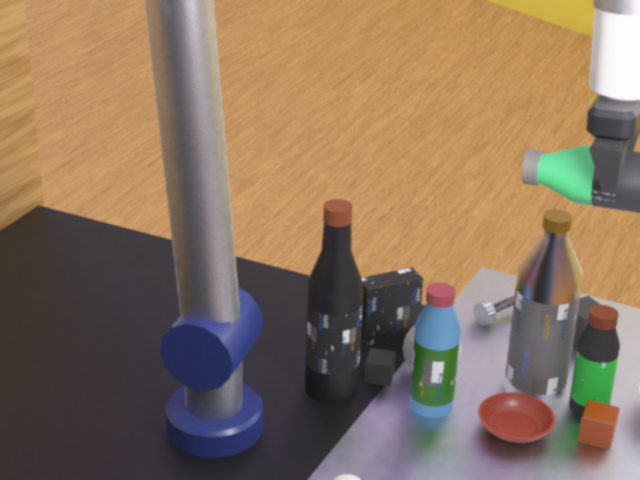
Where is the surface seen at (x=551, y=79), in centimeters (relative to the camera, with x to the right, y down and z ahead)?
(93.0, -64.5, 480.9)

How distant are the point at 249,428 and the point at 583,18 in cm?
440.2

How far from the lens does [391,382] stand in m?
1.356

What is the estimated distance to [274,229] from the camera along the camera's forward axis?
3.635 metres

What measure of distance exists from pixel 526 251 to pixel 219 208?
252.7 cm

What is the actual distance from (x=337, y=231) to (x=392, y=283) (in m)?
0.186

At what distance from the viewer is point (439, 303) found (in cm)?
124.3

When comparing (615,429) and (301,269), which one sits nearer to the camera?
(615,429)

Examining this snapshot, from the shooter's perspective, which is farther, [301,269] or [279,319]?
[301,269]

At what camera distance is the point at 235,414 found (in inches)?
48.91

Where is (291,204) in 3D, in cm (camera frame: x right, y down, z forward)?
(-9.0, -11.2, 378.5)

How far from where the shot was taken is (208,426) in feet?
4.014

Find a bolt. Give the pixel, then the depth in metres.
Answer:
[489,310], 1.453 metres

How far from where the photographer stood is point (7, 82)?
159.4 centimetres

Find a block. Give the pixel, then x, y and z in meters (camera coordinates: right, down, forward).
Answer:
[380, 367], at (0.068, 0.143, 1.340)

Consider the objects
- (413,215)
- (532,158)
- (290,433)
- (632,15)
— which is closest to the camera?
(632,15)

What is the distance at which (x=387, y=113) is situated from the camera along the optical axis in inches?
175.47

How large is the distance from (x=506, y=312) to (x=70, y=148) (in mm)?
2865

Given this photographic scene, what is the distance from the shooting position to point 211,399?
1.219m
